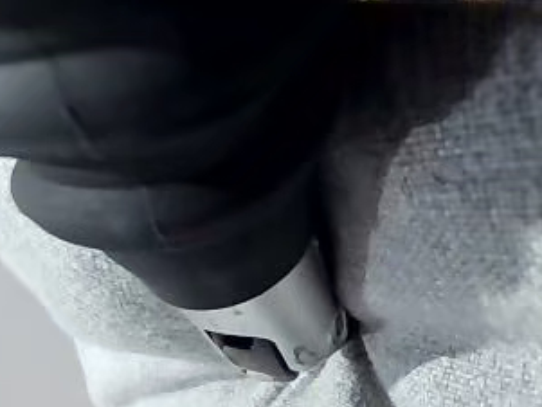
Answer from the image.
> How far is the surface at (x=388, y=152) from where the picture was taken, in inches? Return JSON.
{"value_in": 2.5}
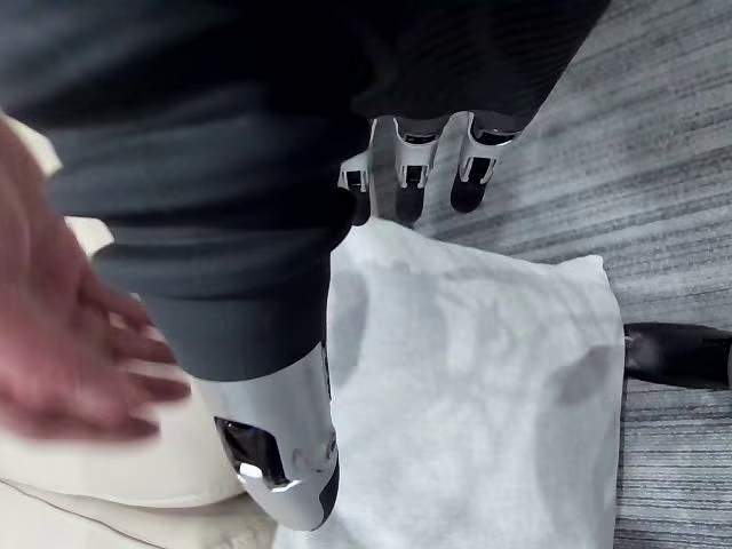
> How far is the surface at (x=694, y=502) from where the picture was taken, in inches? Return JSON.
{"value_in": 15.1}
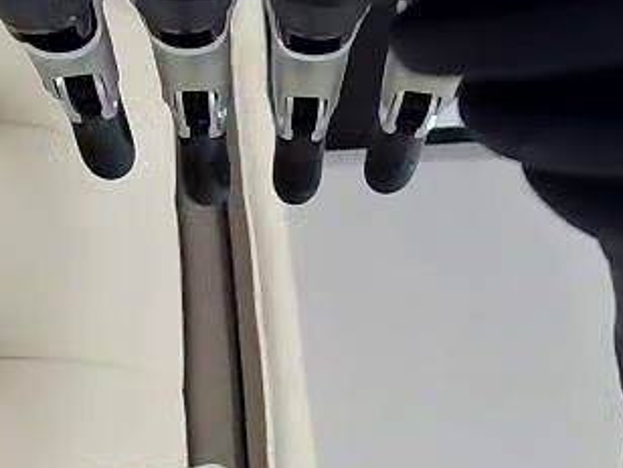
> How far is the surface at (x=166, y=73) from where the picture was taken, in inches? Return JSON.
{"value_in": 6.1}
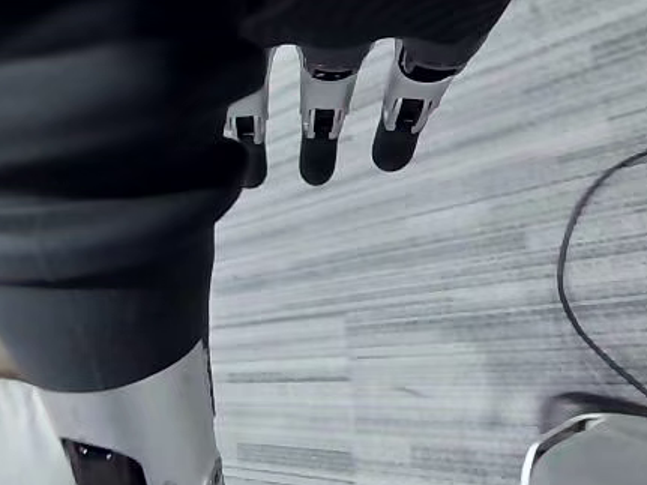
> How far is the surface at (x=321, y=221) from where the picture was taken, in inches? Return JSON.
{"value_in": 30.7}
